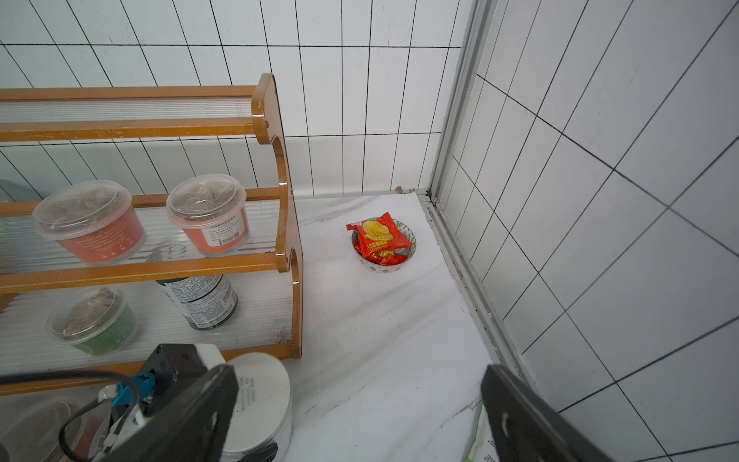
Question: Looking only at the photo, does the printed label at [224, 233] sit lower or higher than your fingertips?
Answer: The printed label at [224, 233] is higher in the photo.

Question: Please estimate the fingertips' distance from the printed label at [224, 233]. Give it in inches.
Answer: approx 9.8 inches

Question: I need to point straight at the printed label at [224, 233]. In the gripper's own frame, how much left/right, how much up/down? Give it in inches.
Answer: Go 6.0 inches left and 1.7 inches down.

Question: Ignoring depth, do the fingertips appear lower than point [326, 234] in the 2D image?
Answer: Yes.

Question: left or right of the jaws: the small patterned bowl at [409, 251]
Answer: Right, judging by the image.

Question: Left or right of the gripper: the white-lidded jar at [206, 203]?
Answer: Left, I think.

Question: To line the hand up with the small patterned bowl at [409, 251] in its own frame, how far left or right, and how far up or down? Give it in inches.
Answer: Move 3.4 inches right and 6.1 inches down.

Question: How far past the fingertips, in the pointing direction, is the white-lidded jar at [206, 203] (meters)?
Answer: 0.195 meters from the fingertips.

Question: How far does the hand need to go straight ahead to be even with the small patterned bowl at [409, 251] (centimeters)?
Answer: Estimated 34.7 centimeters.

